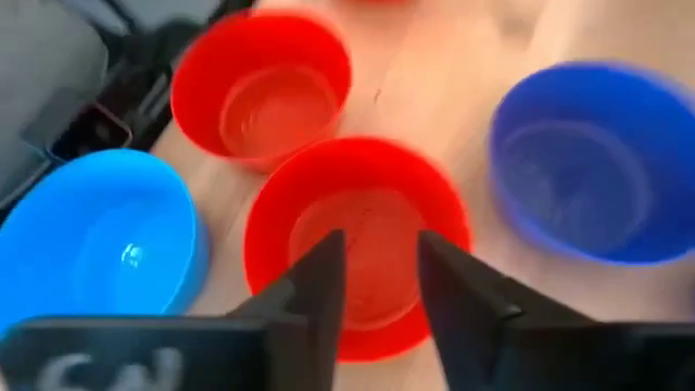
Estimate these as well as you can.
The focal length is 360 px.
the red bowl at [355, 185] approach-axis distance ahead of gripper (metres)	0.168
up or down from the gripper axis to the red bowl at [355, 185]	down
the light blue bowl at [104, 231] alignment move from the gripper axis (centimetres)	21.0 to the left and 7.1 down
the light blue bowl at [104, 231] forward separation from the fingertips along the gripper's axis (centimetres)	16.2
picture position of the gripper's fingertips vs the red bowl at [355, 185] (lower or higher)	lower
